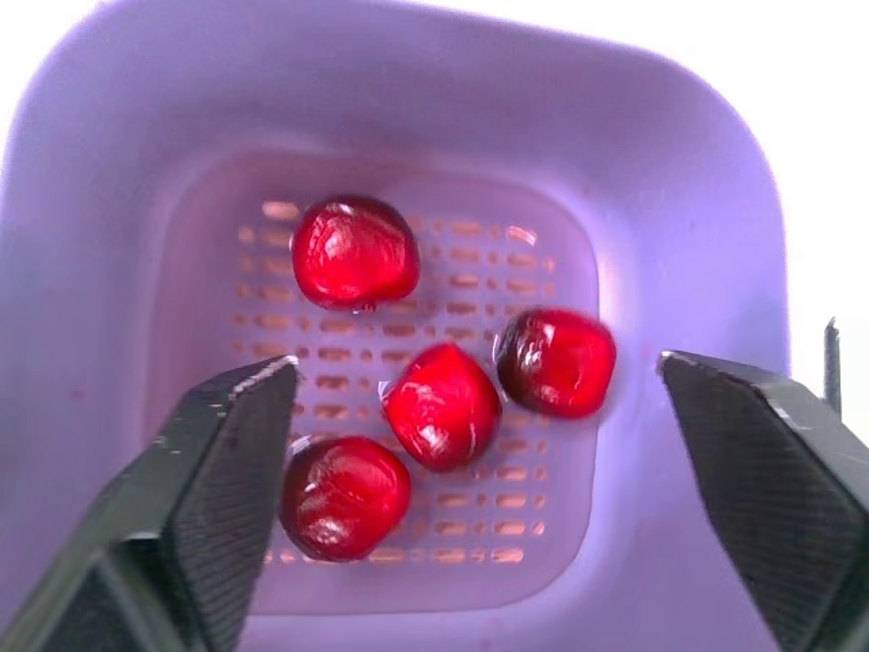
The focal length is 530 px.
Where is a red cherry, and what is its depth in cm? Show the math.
Position in the image: (345, 485)
Opposite edges: (295, 543), (385, 448)
Size in pixels = √((385 - 295)² + (543 - 448)²) = 131 px
Real size ≈ 3.1 cm
Depth = focal length × real size / size in pixels = 530 × 3.1 / 131 = 12.5 cm
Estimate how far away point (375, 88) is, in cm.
11.7
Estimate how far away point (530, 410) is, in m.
0.150
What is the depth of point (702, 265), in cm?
13.0
